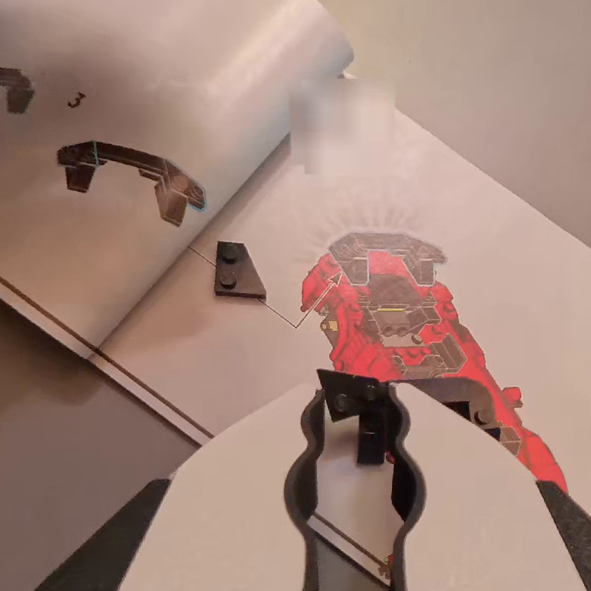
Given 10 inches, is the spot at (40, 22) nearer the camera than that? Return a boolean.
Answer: True
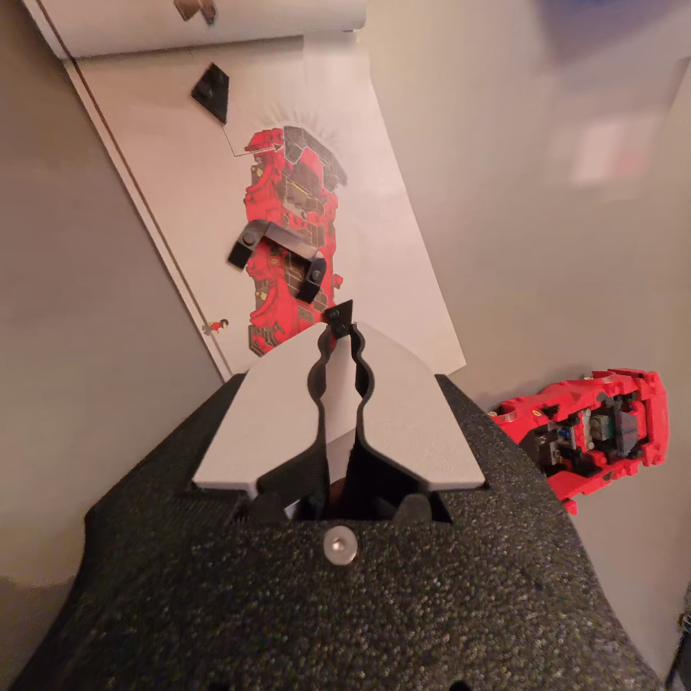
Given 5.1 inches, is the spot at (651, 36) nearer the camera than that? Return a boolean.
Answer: False
